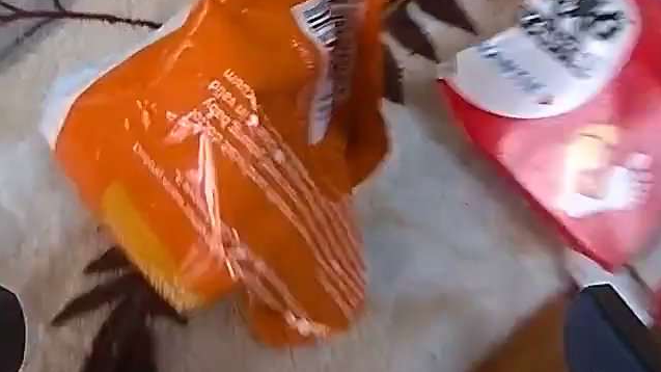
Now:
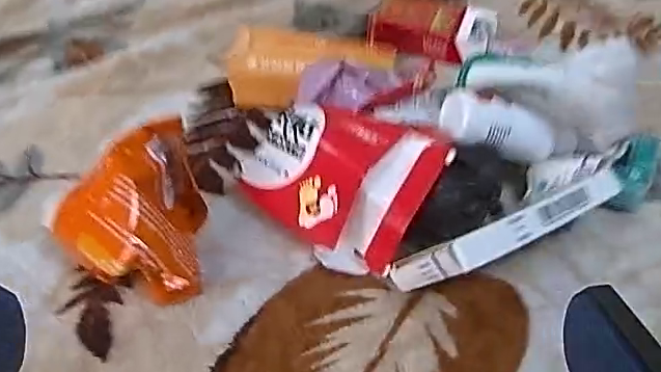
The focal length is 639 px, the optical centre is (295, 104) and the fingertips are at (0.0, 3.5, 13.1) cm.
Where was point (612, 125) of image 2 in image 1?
out of view
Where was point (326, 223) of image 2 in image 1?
[609, 219]
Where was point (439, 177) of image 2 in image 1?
out of view
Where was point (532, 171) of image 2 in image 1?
out of view
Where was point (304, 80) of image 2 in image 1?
out of view
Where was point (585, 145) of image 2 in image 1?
out of view
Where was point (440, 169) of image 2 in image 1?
out of view
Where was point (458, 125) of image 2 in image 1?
out of view
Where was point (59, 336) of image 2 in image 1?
out of view
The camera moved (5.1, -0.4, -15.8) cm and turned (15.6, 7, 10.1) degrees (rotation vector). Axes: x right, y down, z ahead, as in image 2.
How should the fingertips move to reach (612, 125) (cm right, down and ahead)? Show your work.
Same point in image 1: out of view, so can't triangulate
Depth ≈ 29.9 cm
Right of the camera ≈ 16.3 cm
Down from the camera ≈ 1.1 cm
Offset = (right, down, depth) − fingertips = (16.3, 1.1, 29.9) − (0.0, 3.5, 13.1) = (16.3, -2.4, 16.8) cm
Would closing now pinch that exact spot? no
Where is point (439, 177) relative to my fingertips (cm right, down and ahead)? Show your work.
Same point in image 1: out of view, so can't triangulate
Depth ≈ 28.2 cm
Right of the camera ≈ 6.5 cm
Down from the camera ≈ 3.3 cm
Offset = (right, down, depth) − fingertips = (6.5, 3.3, 28.2) − (0.0, 3.5, 13.1) = (6.5, -0.2, 15.1) cm
Would closing now pinch that exact spot? no
